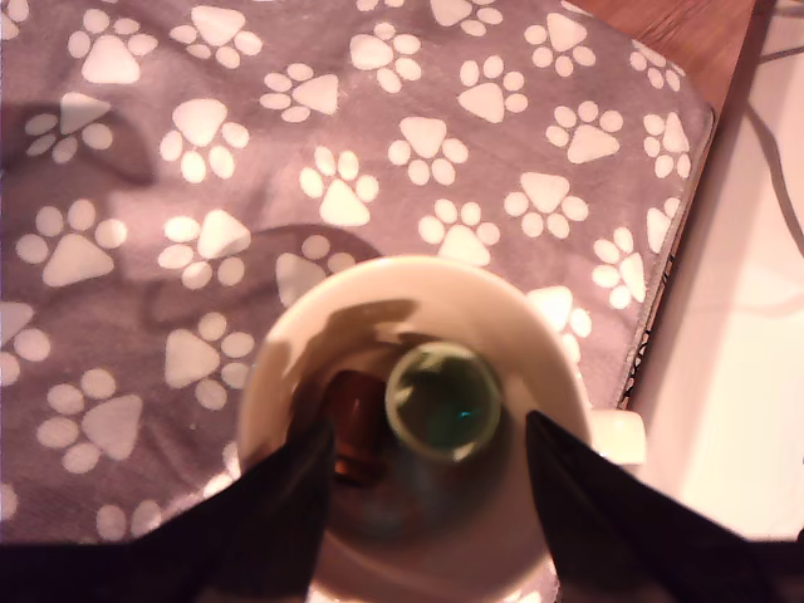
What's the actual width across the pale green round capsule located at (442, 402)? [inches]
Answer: About 1.5 in across.
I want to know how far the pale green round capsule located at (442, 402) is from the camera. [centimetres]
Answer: About 18.8 cm.
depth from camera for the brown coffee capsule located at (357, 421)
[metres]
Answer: Maybe 0.172 m.
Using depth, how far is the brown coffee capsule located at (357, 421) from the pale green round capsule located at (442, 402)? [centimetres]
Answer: Estimated: 3.1 cm.
